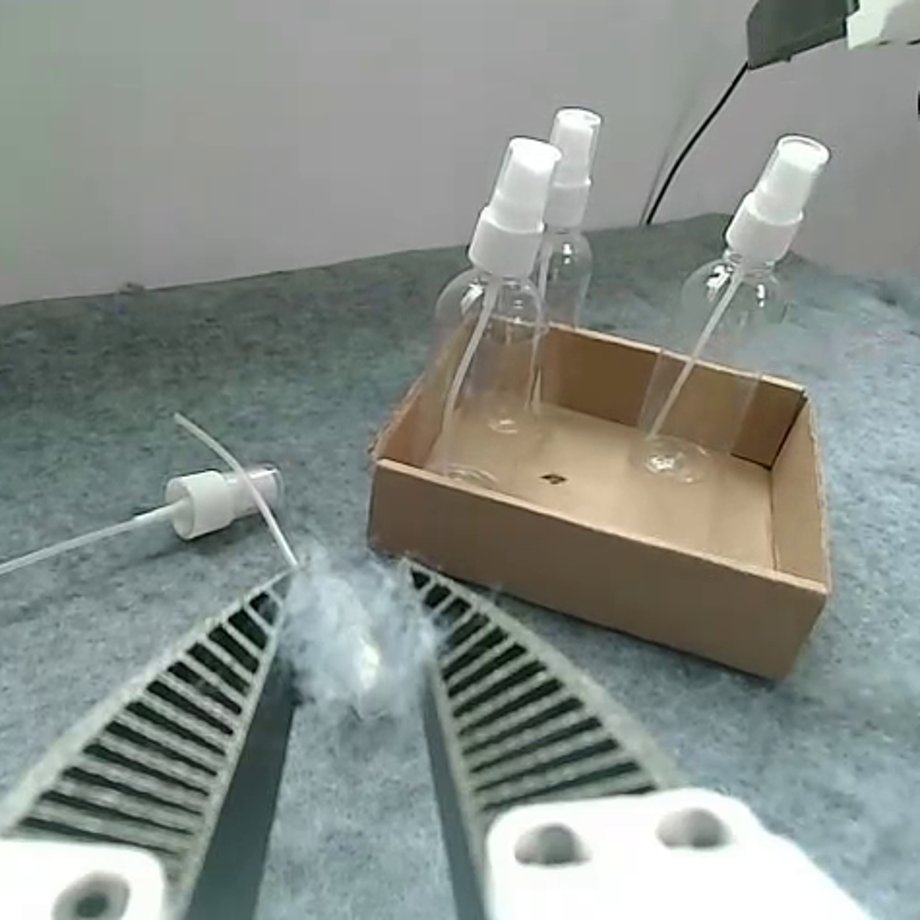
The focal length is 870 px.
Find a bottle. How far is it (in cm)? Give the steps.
Position in the image: (694, 411)
Edge pixels: (668, 474), (796, 136)
Apparent span = √((796 - 668)² + (474 - 136)²) = 361 px
Real span ≈ 14.5 cm
Distance = focal length · real span / apparent span = 870 · 14.5 / 361 = 34.9 cm
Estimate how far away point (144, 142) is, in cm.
45.3
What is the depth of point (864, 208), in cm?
83.7
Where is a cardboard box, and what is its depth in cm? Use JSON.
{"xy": [711, 566], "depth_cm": 28.0}
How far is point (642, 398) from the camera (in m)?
0.417
